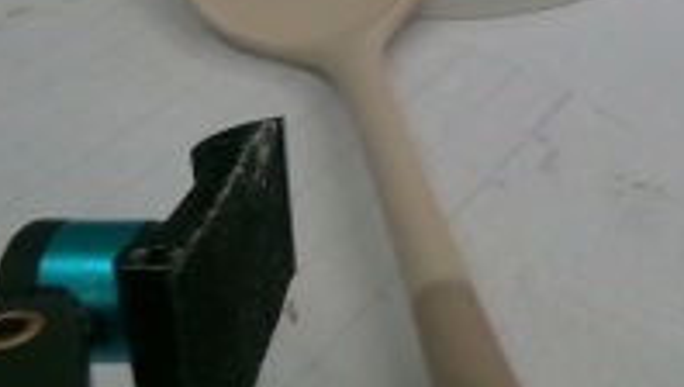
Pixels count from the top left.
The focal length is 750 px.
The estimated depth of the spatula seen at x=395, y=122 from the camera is 214 millimetres.
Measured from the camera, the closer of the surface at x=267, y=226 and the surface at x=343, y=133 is the surface at x=267, y=226.
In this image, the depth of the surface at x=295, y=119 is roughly 231 millimetres.
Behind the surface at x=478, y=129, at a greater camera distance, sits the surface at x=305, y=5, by 39 millimetres.
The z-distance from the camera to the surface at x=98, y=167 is 223 millimetres.
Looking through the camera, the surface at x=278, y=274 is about 97 millimetres away.
